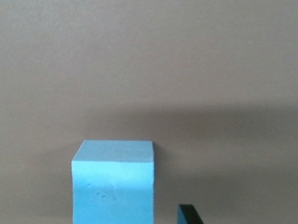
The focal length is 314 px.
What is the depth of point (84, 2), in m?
0.266
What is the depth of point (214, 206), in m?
0.280
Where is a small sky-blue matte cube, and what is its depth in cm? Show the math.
Pixel: (114, 188)
Opposite edges: (71, 189), (153, 190)
Size in the image = sqrt((153 - 71)**2 + (190 - 189)**2) = 82 px
Physical size ~ 5.6 cm
Distance = focal length * physical size / size in the image = 314 * 5.6 / 82 = 21.4 cm
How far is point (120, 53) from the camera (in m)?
0.269
